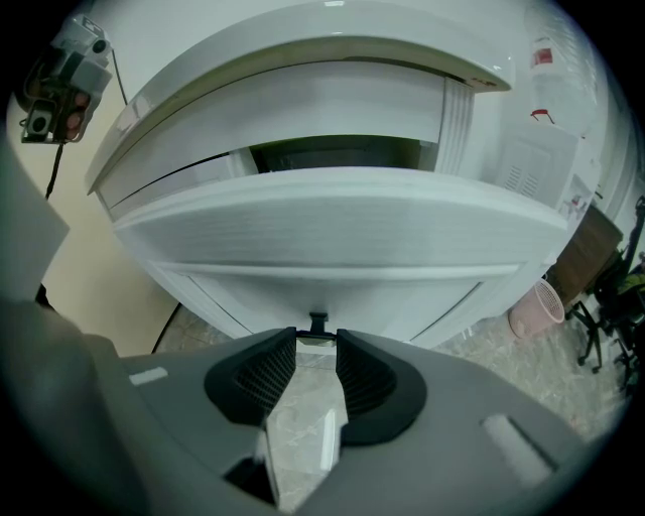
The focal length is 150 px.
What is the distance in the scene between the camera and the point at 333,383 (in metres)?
0.49

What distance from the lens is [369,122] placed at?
144 mm

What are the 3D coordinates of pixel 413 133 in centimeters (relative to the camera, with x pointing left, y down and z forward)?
(-12.1, -15.3, 14.4)

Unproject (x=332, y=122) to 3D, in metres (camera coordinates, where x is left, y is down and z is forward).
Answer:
(-0.017, -0.159, 0.149)

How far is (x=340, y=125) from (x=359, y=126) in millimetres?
23

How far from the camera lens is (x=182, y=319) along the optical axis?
0.69 meters

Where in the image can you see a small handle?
[319, 326]

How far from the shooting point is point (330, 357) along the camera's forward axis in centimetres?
56.9

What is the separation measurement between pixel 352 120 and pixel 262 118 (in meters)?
0.11

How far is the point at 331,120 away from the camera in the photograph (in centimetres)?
14.7

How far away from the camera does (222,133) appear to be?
0.16m

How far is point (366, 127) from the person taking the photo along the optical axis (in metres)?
0.15

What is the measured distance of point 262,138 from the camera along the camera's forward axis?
0.17m
